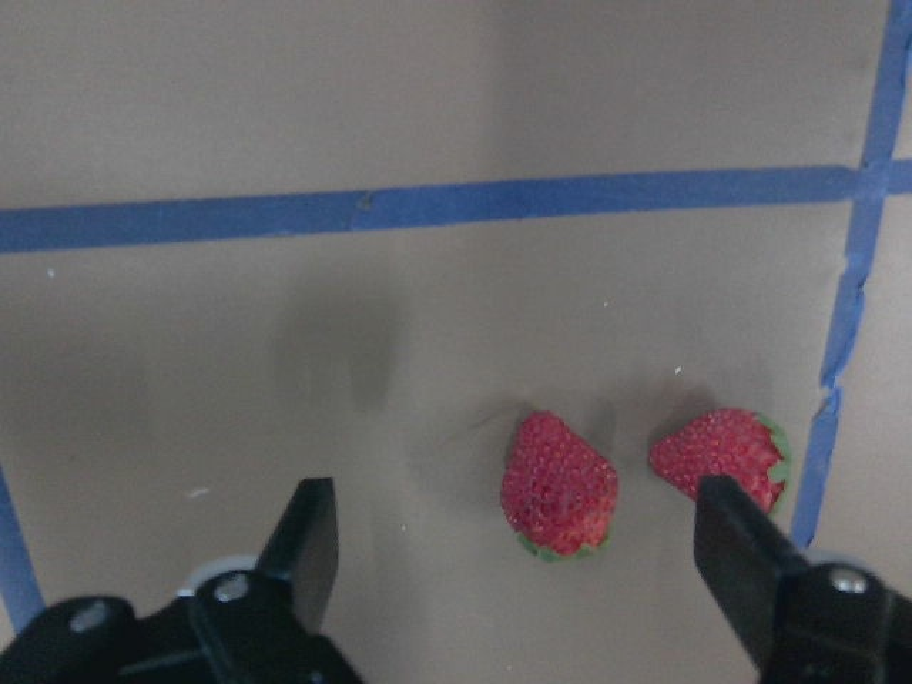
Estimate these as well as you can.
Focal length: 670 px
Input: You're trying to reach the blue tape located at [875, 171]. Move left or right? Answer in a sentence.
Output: With the gripper as reference, the blue tape located at [875, 171] sits to the right.
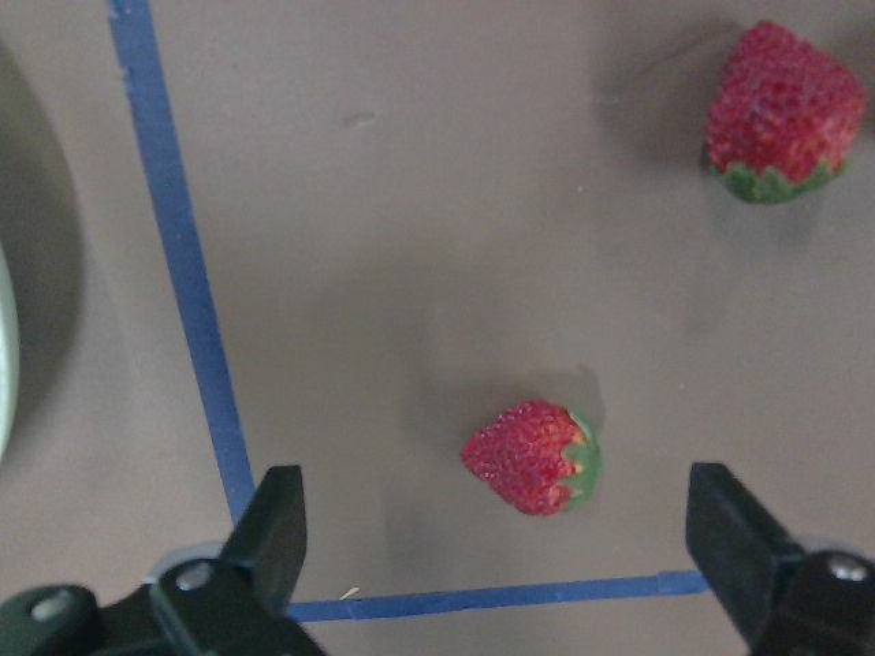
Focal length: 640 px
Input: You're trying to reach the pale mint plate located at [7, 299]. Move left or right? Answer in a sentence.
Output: With the gripper as reference, the pale mint plate located at [7, 299] sits to the left.
